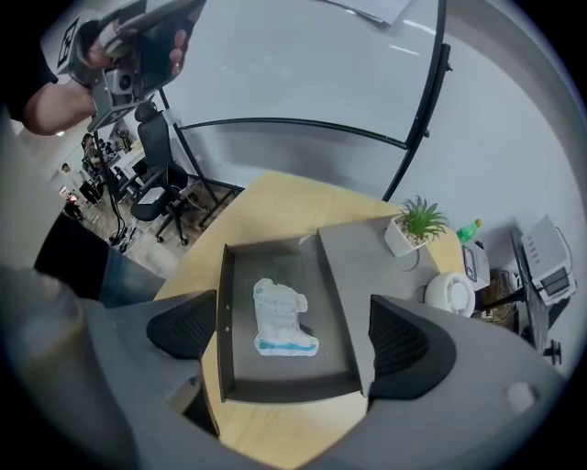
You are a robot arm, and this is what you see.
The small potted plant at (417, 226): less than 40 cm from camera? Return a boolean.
True
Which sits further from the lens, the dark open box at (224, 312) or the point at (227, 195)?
point at (227, 195)
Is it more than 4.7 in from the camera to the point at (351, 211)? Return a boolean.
True
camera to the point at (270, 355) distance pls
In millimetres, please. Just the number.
152
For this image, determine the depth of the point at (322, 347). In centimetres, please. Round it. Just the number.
15
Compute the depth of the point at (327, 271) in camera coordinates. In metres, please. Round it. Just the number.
0.19
